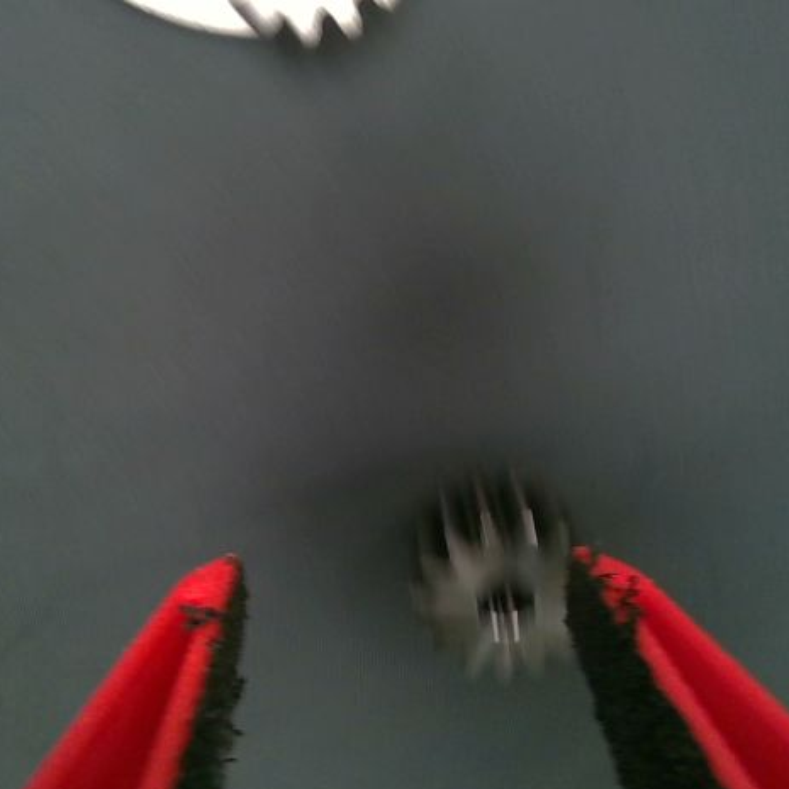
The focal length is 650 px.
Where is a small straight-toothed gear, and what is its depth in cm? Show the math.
Pixel: (494, 543)
Endpoints: (491, 482), (491, 664)
Size in pixels = 664 - 482 = 182 px
Real size ≈ 5.0 cm
Distance = focal length · real size / size in pixels = 650 · 5.0 / 182 = 17.9 cm
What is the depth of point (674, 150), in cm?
15.3
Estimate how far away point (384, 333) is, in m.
0.17
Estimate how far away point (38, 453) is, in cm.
19.2
